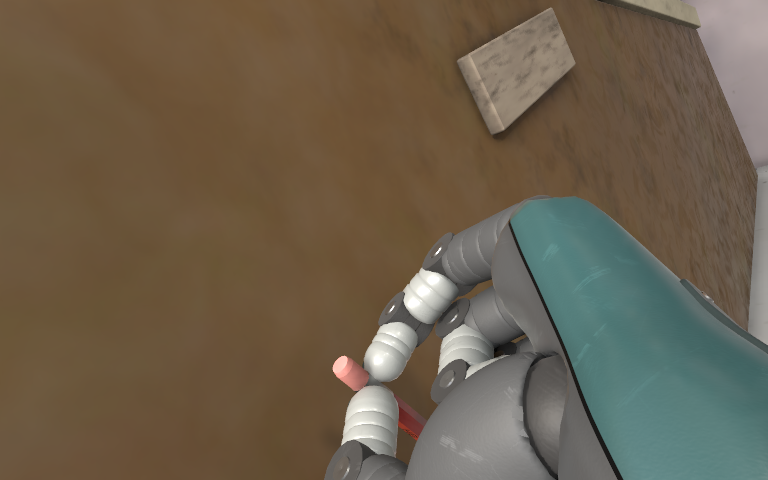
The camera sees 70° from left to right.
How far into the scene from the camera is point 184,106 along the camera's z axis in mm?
220

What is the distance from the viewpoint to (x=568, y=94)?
1.757 feet

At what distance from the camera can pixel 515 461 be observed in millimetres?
92

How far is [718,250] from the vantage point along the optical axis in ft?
2.820

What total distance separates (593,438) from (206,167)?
0.608ft

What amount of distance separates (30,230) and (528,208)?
0.151m

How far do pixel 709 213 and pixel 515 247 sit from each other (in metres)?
0.893

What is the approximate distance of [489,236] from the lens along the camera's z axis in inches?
5.96

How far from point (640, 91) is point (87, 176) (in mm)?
727

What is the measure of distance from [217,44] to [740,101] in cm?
151.4

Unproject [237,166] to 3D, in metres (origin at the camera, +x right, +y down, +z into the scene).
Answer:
(-0.063, -0.031, 0.233)

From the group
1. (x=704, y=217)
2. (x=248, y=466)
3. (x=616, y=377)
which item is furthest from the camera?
(x=704, y=217)

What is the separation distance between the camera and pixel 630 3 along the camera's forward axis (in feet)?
2.506

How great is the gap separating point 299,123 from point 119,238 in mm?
106

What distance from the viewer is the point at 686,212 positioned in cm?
76.7

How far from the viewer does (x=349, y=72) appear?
0.986ft

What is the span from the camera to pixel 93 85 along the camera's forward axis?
195 mm

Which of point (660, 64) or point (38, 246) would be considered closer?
point (38, 246)

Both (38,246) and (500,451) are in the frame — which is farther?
(38,246)

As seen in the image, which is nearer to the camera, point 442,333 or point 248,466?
point 442,333

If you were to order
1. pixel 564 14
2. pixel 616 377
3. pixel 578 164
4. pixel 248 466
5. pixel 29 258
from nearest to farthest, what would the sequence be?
pixel 616 377 → pixel 29 258 → pixel 248 466 → pixel 578 164 → pixel 564 14

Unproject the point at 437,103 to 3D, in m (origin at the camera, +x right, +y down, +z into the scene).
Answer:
(0.035, -0.090, 0.359)

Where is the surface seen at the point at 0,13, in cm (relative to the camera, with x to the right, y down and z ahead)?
(-12.6, -7.4, 17.8)
